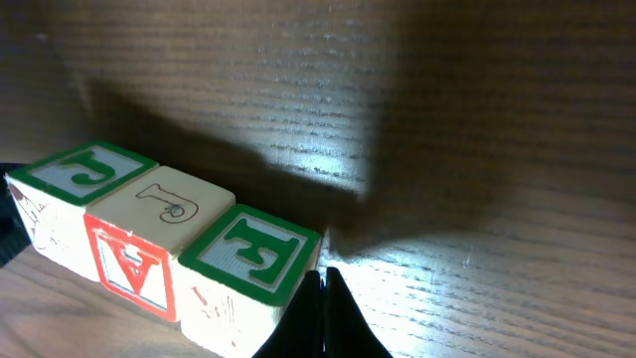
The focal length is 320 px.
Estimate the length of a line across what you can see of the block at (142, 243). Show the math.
True span ≈ 4.2 cm
Opposite edges: (118, 294), (177, 171)
Span in pixels = √((177 − 118)² + (294 − 171)²) = 136 px
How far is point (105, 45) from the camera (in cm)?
10.4
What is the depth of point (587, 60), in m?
0.07
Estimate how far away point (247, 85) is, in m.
0.09
